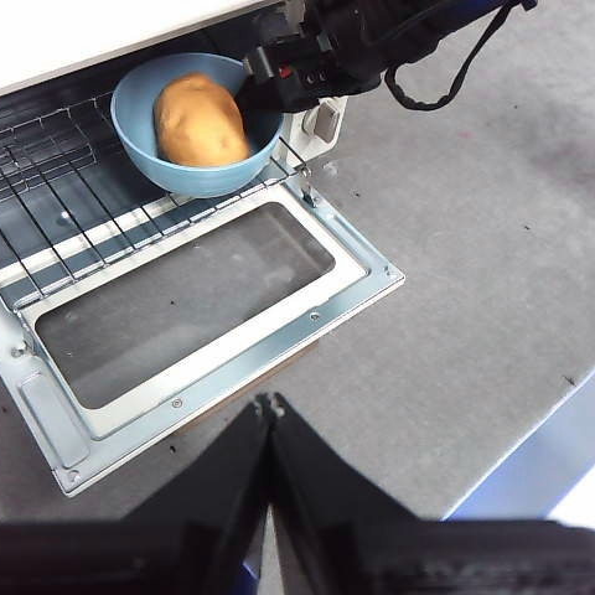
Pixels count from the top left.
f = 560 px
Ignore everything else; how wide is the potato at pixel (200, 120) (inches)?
2.4 inches

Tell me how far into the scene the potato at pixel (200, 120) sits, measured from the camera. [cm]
39.2 centimeters

